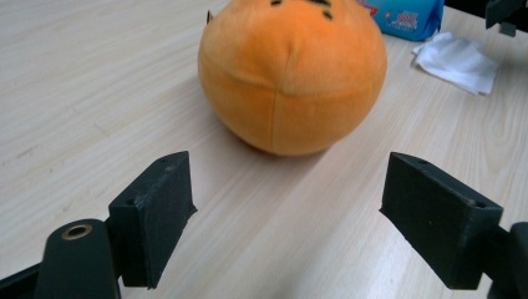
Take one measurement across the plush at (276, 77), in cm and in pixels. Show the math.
True size ≈ 11.1 cm
Edge pixels: (199, 77), (384, 77)
Apparent size = 384 - 199 = 185 px
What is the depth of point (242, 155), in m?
0.203
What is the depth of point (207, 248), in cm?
15.6
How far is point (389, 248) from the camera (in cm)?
16.7
